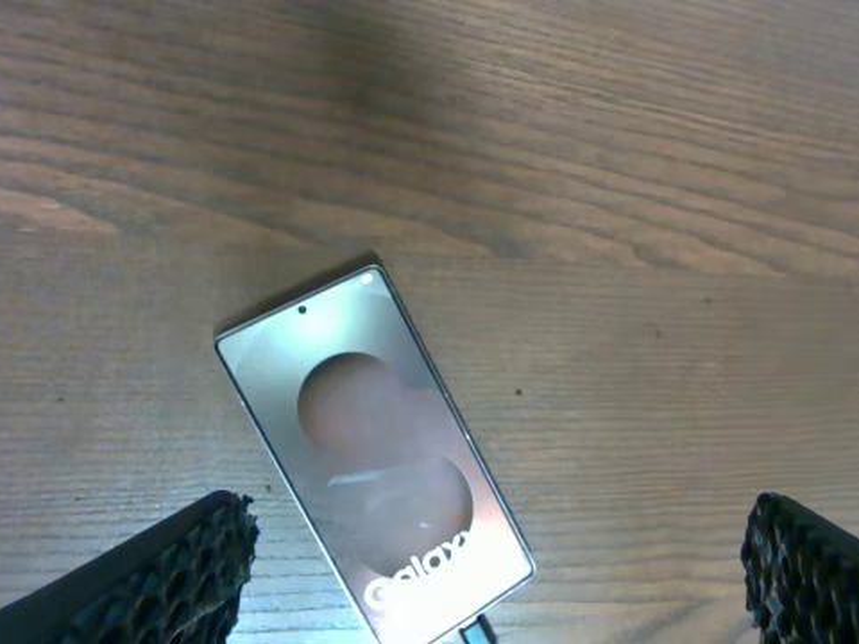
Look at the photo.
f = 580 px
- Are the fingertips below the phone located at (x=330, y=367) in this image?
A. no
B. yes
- B
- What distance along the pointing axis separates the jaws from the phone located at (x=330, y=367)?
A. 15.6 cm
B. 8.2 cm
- A
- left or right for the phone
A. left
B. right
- A
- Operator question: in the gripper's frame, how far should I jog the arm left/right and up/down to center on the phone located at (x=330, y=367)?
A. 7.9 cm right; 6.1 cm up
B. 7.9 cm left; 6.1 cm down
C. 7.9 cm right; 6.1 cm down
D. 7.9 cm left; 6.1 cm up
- B
